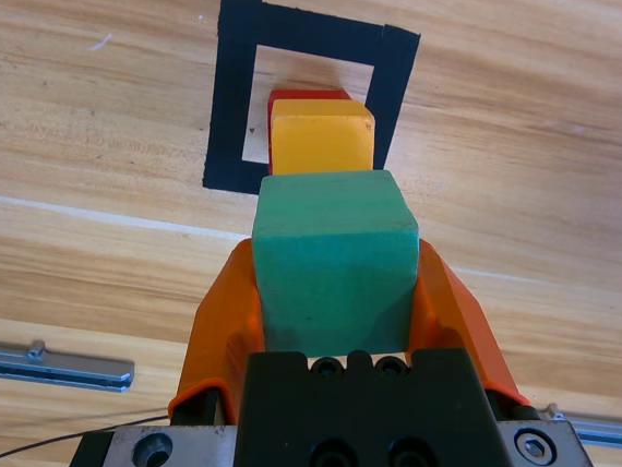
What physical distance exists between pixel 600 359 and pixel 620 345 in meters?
0.017

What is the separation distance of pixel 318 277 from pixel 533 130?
0.196 m

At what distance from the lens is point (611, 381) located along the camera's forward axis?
334 millimetres

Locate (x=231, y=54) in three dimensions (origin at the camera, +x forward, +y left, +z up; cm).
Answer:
(22.0, 4.1, 9.3)

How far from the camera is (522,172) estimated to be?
0.840 ft

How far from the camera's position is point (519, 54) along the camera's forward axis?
226 millimetres

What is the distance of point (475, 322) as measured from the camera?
0.327 feet

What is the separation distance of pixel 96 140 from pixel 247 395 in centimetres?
21.1

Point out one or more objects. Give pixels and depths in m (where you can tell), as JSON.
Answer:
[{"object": "yellow cube", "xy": [321, 144], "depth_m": 0.161}, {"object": "tape square", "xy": [232, 105], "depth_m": 0.232}, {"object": "green cube", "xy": [334, 261], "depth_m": 0.110}, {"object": "red cube", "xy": [306, 96]}]

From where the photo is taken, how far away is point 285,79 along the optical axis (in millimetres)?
227

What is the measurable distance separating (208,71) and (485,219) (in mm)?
185

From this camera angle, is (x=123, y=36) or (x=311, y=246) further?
(x=123, y=36)

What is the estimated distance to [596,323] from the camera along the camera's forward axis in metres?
0.309

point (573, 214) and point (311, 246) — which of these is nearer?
point (311, 246)

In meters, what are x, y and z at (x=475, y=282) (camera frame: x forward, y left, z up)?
(0.288, -0.110, -0.032)

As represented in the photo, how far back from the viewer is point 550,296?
0.296m

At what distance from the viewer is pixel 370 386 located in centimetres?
7.5
